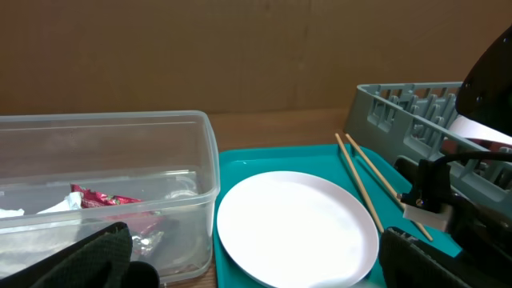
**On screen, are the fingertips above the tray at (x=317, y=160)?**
No.

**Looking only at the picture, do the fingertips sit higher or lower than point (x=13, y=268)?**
The fingertips are higher in the picture.

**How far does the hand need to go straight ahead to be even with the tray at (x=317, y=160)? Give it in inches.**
13.1 in from the fingertips.

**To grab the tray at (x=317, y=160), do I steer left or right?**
From what I can see, right.

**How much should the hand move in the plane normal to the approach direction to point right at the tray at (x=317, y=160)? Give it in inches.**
Move the gripper 4.2 in right and 6.1 in down.

